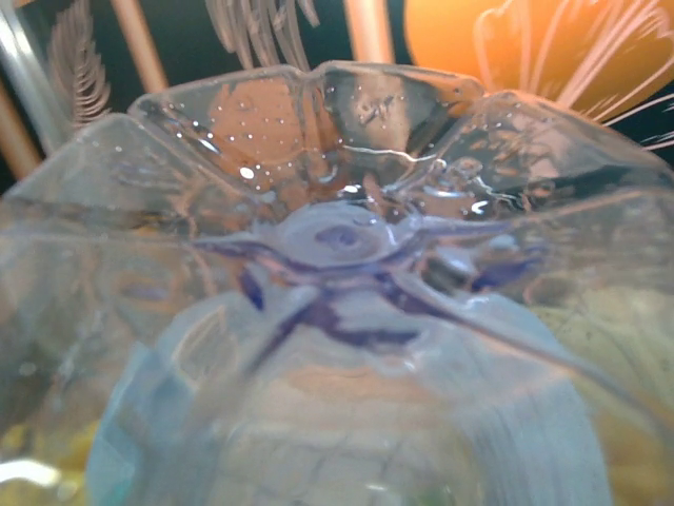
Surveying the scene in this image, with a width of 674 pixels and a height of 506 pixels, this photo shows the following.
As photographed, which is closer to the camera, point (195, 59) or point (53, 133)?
point (195, 59)

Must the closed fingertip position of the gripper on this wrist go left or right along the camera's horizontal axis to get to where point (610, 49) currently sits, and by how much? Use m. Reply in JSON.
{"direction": "right", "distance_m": 0.244}

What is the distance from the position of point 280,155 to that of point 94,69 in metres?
0.611

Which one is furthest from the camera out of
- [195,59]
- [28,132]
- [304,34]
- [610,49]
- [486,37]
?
[28,132]

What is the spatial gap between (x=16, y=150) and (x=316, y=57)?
559mm

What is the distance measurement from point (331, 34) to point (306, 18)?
0.035 metres

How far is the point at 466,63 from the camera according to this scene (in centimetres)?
42.6

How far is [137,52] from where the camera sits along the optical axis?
601mm

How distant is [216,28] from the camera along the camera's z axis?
0.530 metres

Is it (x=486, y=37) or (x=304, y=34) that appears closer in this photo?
(x=486, y=37)

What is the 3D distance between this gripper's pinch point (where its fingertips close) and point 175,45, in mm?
618

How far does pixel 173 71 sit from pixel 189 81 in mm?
30

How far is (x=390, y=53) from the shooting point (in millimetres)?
454

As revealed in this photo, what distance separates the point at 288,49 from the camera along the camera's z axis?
19.77 inches

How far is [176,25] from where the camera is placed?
55.3 cm

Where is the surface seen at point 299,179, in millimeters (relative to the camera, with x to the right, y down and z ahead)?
(-20, -42, 224)

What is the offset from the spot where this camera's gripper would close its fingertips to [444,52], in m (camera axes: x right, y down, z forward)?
(0.111, -0.248, 0.337)

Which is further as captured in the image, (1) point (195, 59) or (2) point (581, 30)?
(1) point (195, 59)

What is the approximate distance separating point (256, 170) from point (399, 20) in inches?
12.39

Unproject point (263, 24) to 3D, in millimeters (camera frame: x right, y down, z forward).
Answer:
(-89, -282, 501)

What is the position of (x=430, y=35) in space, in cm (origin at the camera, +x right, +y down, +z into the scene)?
(9.7, -23.1, 42.9)

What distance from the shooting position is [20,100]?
0.694 m

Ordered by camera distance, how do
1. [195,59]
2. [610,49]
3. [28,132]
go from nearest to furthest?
[610,49]
[195,59]
[28,132]

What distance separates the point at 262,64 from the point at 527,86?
31.5 centimetres

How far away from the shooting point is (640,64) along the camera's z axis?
367mm

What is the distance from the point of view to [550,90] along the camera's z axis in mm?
405
